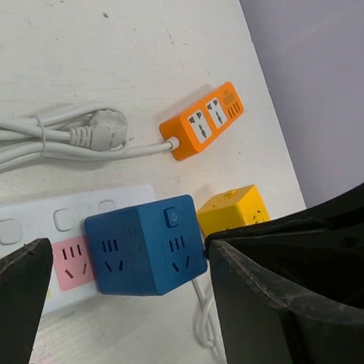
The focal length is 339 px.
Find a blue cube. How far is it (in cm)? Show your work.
Location: (144, 245)
Edge pixels: (136, 206), (157, 296)
Span in pixels = √((157 − 136)² + (296 − 206)²) = 92 px
True span ≈ 5.8 cm
Depth = focal length × true span ÷ span in pixels = 339 × 5.8 ÷ 92 = 21.4 cm
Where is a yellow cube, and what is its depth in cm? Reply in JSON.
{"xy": [233, 208], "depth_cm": 36.3}
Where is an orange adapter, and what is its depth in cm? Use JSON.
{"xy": [201, 122], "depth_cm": 39.5}
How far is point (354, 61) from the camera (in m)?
0.58
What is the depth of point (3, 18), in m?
0.28
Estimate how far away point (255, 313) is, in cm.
9.0
